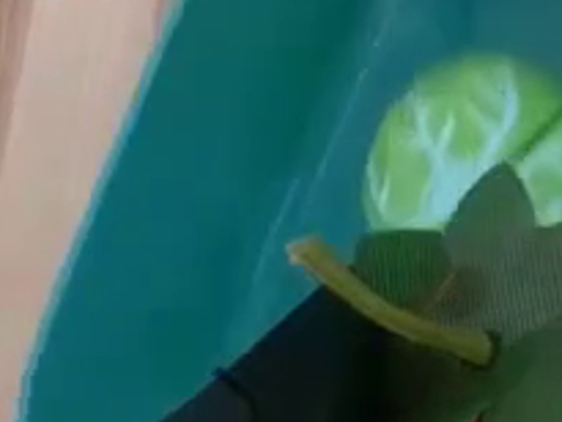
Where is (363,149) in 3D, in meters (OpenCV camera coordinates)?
(0.019, -0.014, 0.202)

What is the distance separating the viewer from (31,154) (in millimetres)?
243

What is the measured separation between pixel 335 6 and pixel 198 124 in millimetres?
42

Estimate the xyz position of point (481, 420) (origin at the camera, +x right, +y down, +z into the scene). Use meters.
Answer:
(0.020, 0.020, 0.086)

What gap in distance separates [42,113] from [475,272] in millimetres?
174

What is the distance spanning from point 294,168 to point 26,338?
3.45 inches

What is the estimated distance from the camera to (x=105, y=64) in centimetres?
23.3

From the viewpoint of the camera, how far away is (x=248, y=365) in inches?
3.07

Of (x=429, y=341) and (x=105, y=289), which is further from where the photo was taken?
(x=105, y=289)

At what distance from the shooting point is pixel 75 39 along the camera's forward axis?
237 millimetres

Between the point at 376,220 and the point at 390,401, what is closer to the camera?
the point at 390,401

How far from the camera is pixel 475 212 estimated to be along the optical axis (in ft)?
0.315

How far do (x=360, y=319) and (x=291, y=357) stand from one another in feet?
0.037

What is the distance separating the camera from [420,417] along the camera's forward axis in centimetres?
8.8

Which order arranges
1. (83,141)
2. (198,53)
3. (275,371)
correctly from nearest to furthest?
(275,371) < (198,53) < (83,141)

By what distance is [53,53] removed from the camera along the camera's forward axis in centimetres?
23.9

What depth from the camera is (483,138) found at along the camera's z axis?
0.149 m

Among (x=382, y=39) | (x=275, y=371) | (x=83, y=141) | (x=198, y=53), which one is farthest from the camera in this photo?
(x=83, y=141)

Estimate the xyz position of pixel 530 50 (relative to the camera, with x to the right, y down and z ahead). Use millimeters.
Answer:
(54, -35, 185)

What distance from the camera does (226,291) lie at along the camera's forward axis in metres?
0.209

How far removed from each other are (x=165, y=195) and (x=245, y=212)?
0.092 ft

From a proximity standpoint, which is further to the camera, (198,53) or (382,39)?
(382,39)
